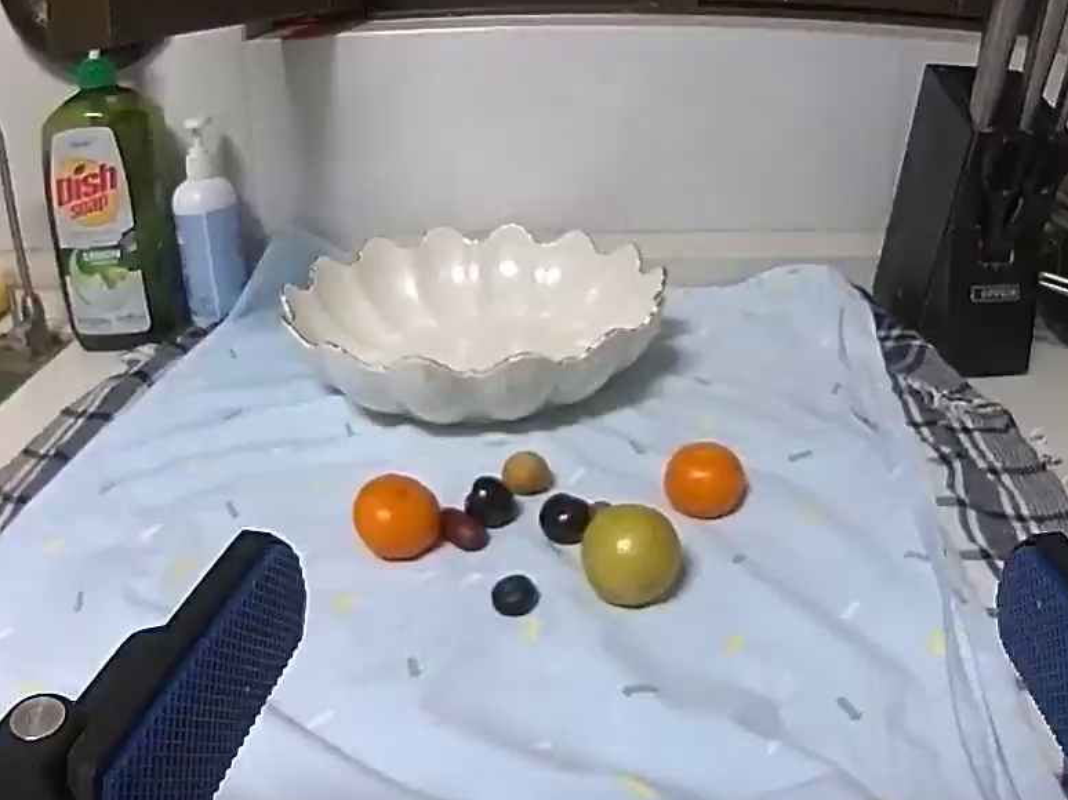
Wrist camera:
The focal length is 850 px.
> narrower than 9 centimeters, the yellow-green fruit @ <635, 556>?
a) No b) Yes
b)
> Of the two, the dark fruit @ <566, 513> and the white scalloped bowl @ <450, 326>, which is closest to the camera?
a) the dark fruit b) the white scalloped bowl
a)
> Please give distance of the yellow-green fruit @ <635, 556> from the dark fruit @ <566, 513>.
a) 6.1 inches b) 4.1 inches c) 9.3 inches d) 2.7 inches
d)
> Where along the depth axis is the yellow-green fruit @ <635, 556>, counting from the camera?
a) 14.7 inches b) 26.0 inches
a)
